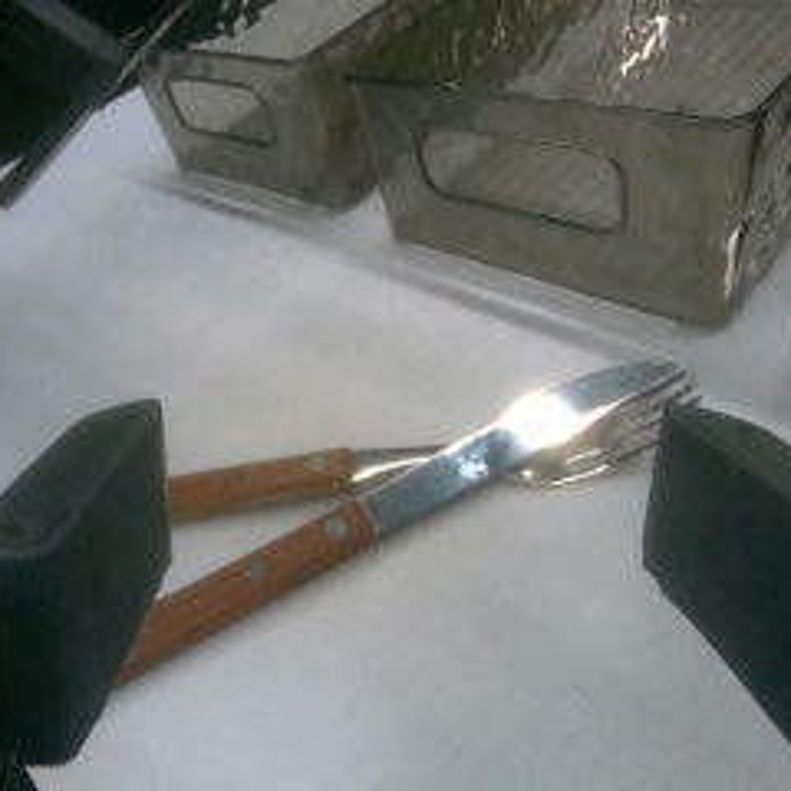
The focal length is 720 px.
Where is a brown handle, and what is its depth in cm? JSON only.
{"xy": [258, 578], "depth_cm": 20.8}
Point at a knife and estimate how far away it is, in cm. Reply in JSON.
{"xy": [555, 413], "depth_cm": 22.5}
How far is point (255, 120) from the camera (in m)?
0.351
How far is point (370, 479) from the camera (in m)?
0.227
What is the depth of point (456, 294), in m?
0.288
